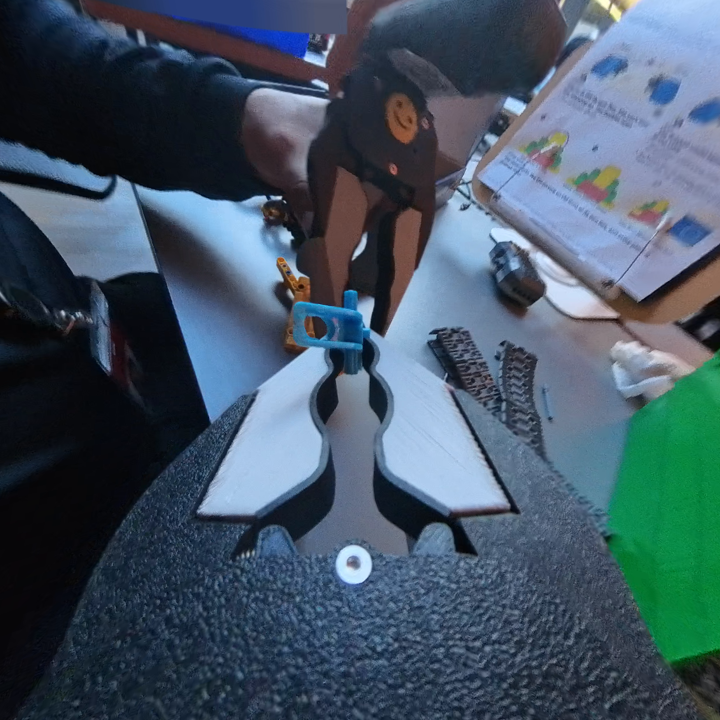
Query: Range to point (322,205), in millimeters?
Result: Maybe 174 mm.
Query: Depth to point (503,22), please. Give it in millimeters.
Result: Close to 123 mm.
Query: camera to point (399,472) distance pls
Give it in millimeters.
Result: Estimated at 71 mm.
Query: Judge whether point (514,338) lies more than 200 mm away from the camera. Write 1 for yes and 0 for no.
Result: 1
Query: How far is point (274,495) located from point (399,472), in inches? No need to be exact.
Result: ~1 in
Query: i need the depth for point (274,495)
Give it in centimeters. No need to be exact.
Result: About 7 cm.
